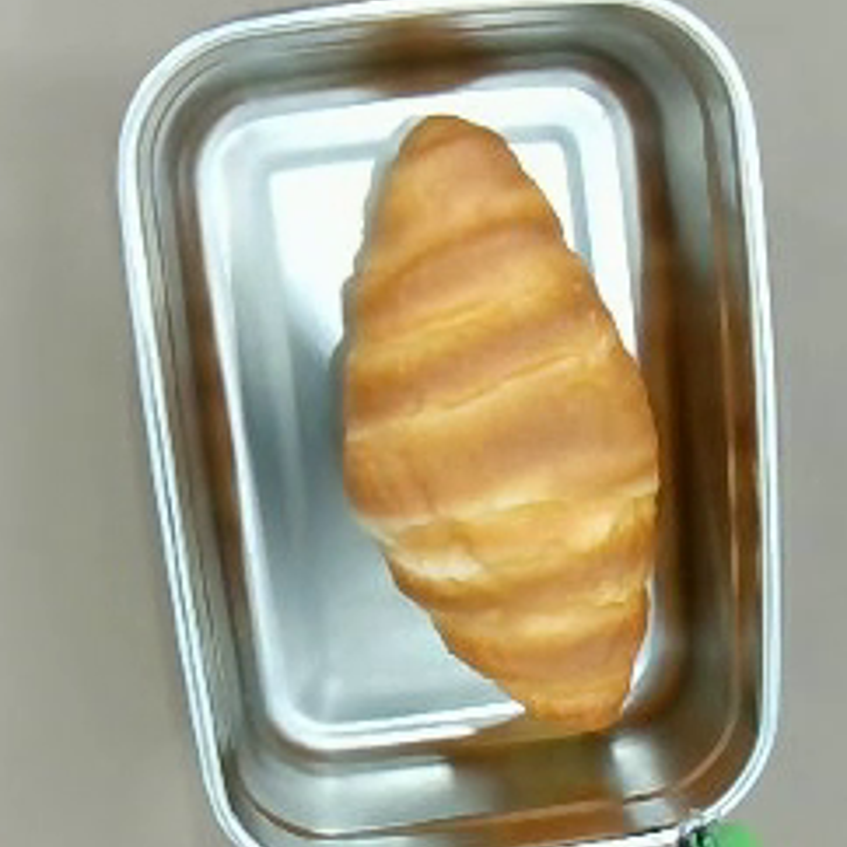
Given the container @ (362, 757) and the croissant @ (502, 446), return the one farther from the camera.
the container
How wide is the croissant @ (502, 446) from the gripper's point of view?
6.6 centimeters
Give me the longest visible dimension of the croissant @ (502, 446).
12.4 centimeters
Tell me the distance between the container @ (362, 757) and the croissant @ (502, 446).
10.5 centimeters
